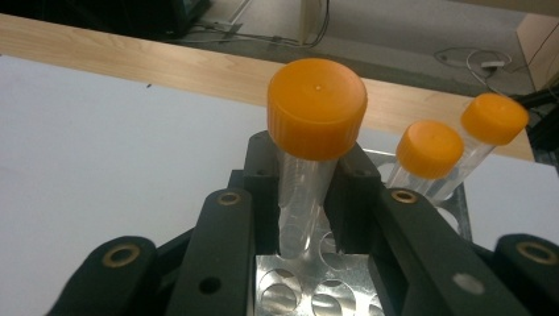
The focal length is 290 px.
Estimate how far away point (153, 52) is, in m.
0.38
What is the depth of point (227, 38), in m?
1.57
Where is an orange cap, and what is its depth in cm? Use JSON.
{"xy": [493, 119], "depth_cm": 11.1}
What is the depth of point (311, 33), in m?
1.56
